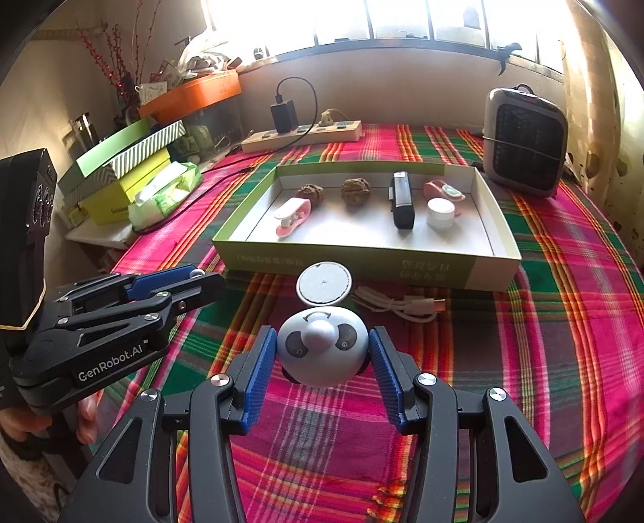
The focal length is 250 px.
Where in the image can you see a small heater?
(525, 141)

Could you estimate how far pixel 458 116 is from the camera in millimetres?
430

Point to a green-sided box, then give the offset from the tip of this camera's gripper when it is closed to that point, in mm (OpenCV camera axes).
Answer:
[362,262], offset (28, -42, 38)

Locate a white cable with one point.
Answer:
[397, 306]

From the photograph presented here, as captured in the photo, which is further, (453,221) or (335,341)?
(453,221)

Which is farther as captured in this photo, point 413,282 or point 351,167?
point 351,167

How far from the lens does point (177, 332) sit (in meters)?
0.183

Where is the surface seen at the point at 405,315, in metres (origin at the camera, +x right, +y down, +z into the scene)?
(0.056, 0.030, 0.155)

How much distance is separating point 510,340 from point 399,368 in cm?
11.1

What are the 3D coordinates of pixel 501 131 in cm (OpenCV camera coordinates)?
(21.7, -16.6, 20.2)

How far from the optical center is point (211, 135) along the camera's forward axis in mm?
522

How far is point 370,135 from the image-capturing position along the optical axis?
436 mm

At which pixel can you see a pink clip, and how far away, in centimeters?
(292, 215), 23.9 centimeters

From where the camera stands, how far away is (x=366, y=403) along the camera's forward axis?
12.5 centimetres

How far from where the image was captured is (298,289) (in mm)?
153

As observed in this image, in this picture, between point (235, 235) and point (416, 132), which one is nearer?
point (235, 235)

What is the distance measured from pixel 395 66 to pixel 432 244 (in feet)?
1.620

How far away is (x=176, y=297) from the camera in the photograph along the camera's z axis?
0.123 m

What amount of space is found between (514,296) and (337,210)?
19.0 cm

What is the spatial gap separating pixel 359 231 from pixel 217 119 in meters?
0.549

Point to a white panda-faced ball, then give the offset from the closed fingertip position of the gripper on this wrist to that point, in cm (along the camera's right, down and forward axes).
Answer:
[322, 350], offset (0.0, 0.0, -2.0)

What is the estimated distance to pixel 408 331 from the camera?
0.152m
